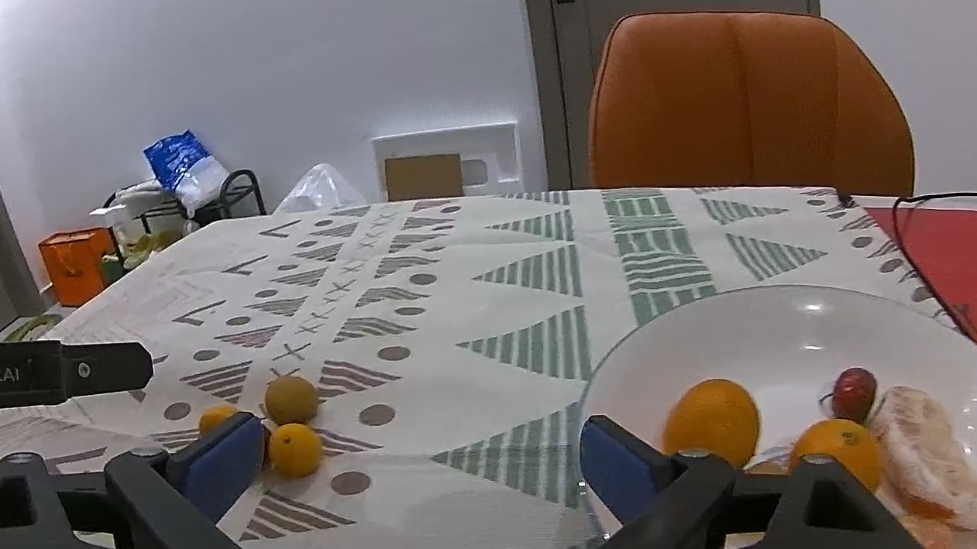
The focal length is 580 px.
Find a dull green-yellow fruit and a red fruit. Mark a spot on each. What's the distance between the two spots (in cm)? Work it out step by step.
Dull green-yellow fruit: at (293, 401), depth ≈ 28.7 cm
Red fruit: at (852, 398), depth ≈ 19.3 cm
Offset in the image plane ≈ 25.0 cm
Depth offset = 28.7 - 19.3 = 9.4 cm
Distance = sqrt(offset in the image plane^2 + depth offset^2) = sqrt(25.0^2 + 9.4^2) = 26.7 cm
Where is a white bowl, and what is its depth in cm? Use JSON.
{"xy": [783, 342], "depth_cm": 24.0}
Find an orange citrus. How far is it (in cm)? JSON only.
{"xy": [714, 415], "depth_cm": 18.6}
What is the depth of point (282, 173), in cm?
195.2
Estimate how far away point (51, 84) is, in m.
2.01
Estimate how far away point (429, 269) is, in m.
0.42
